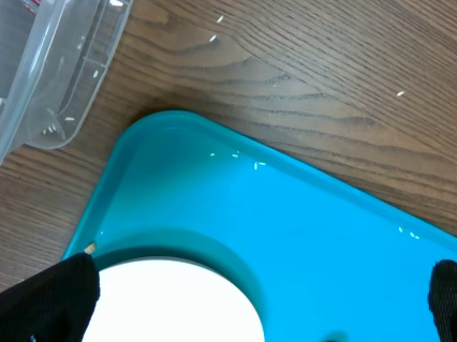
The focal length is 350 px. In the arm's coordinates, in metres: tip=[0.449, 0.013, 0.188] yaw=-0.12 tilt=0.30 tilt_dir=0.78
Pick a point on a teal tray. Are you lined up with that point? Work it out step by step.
Teal tray: at (328, 223)
Where the gripper would land: (219, 141)
Gap right in the image ≈ 0.096 m
Gap up in the image ≈ -0.078 m
Image right, in the arm's axes = (cos(yaw), sin(yaw)) = (cos(-0.12), sin(-0.12)) = (0.993, -0.120)
Image up, in the arm's axes = (-sin(yaw), cos(yaw)) = (0.120, 0.993)
Move = gap right × image right + gap up × image up = 0.096 × (0.993, -0.120) + (-0.078) × (0.120, 0.993) = (0.086, -0.089) m
New position = tip + move = (0.449, 0.013) + (0.086, -0.089) = (0.535, -0.076) m
Distance to move = √(0.086² + (-0.089)²) = 0.124 m
Lined up (within 0.02 m)? 0.124 ≥ 0.02, so no
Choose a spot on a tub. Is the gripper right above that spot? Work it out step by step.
Tub: at (61, 84)
Where the gripper would land: (219, 141)
Gap right in the image ≈ -0.109 m
Gap up in the image ≈ 0.045 m
Image right, in the arm's axes = (cos(yaw), sin(yaw)) = (cos(-0.12), sin(-0.12)) = (0.993, -0.120)
Image up, in the arm's axes = (-sin(yaw), cos(yaw)) = (0.120, 0.993)
Move = gap right × image right + gap up × image up = -0.109 × (0.993, -0.120) + 0.045 × (0.120, 0.993) = (-0.103, 0.058) m
New position = tip + move = (0.449, 0.013) + (-0.103, 0.058) = (0.346, 0.071) m
Distance to move = √((-0.103)² + 0.058²) = 0.118 m
Lined up (within 0.02 m)? 0.118 ≥ 0.02, so no
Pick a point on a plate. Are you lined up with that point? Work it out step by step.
Plate: at (173, 305)
Where the gripper would land: (219, 141)
Gap right in the image ≈ -0.042 m
Gap up in the image ≈ -0.139 m
Image right, in the arm's axes = (cos(yaw), sin(yaw)) = (cos(-0.12), sin(-0.12)) = (0.993, -0.120)
Image up, in the arm's axes = (-sin(yaw), cos(yaw)) = (0.120, 0.993)
Move = gap right × image right + gap up × image up = -0.042 × (0.993, -0.120) + (-0.139) × (0.120, 0.993) = (-0.058, -0.133) m
New position = tip + move = (0.449, 0.013) + (-0.058, -0.133) = (0.391, -0.120) m
Distance to move = √((-0.058)² + (-0.133)²) = 0.145 m
Lined up (within 0.02 m)? 0.145 ≥ 0.02, so no
